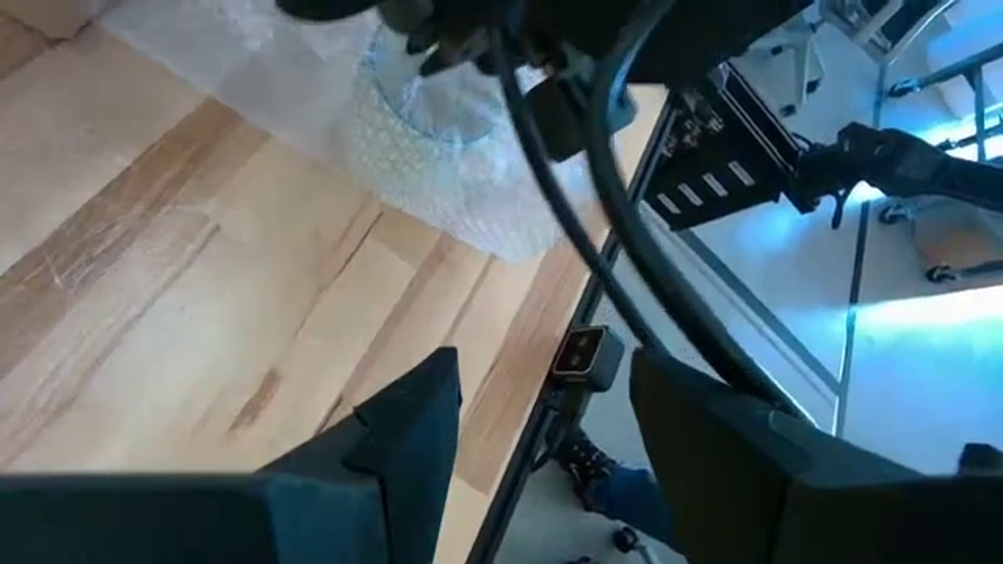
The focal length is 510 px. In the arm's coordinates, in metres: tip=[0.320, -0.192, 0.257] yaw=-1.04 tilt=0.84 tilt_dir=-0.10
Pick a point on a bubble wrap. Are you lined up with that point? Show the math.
Bubble wrap: at (322, 83)
Going straight down, the gripper lands at: (296, 416)
Offset right in the picture: about -0.012 m, ignoring height (the point only appears right of the landing spot because of the viewpoint)
Offset up in the picture: about 0.237 m
Picture right, in the arm's axes = (cos(yaw), sin(yaw)) = (cos(-1.04), sin(-1.04)) = (0.506, -0.862)
Picture up, in the arm's axes = (-sin(yaw), cos(yaw)) = (0.862, 0.506)
Move = offset right * picture right + offset up * picture up = -0.012 * (0.506, -0.862) + 0.237 * (0.862, 0.506) = (0.198, 0.130) m
Goal = tip + move = (0.320, -0.192) + (0.198, 0.130) = (0.518, -0.062) m
Distance to move = sqrt(0.198^2 + 0.130^2) = 0.237 m
Lined up (within 0.02 m)? 0.237 >= 0.02, so no
